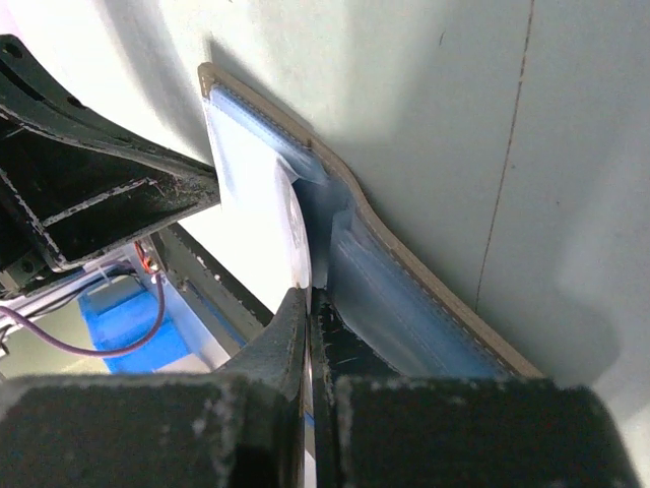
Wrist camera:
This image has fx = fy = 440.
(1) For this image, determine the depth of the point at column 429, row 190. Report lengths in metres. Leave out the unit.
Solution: 0.101
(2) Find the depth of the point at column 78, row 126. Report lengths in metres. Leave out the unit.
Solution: 0.183
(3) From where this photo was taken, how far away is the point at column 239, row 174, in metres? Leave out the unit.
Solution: 0.169
